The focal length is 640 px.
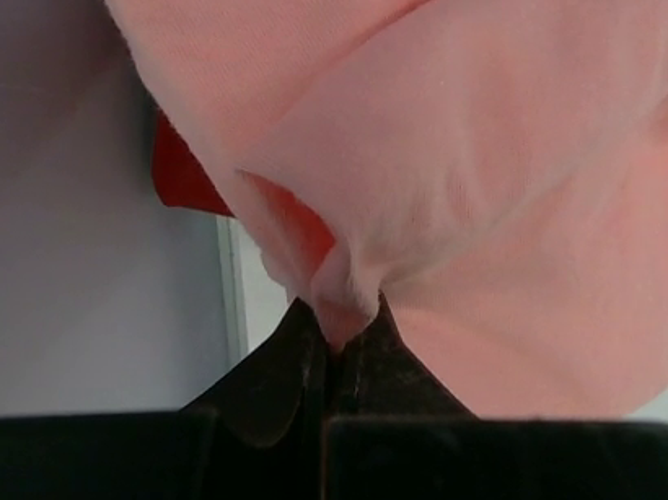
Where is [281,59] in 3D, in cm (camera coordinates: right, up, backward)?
(-1.1, 3.9, -12.8)

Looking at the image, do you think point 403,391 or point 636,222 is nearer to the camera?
point 403,391

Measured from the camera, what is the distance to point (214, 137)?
12.1cm

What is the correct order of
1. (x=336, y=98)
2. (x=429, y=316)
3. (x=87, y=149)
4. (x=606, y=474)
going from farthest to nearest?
(x=87, y=149), (x=429, y=316), (x=336, y=98), (x=606, y=474)

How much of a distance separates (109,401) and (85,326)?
39 millimetres

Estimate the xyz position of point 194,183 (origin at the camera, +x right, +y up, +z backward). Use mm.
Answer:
(-61, 30, -283)

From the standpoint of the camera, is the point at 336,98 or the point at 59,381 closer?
the point at 336,98

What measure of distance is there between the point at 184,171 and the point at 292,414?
223 mm

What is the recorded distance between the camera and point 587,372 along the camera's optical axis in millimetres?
223

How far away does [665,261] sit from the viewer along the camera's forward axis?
0.228 m

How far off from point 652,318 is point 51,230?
22.0 centimetres

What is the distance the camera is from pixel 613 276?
0.218 m

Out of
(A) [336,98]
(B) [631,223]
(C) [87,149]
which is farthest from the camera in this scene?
(C) [87,149]

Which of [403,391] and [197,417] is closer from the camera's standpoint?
[197,417]

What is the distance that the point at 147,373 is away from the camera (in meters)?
0.300

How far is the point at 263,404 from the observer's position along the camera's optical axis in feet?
0.255

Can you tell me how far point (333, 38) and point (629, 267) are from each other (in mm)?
147

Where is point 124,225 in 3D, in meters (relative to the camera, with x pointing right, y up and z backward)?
(-0.086, 0.010, -0.269)

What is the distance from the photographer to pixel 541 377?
214mm

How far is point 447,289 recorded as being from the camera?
0.182 metres

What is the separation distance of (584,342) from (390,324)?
0.442 feet

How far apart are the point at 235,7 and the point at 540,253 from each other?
121 millimetres

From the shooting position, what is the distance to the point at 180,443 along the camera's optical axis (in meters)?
0.037
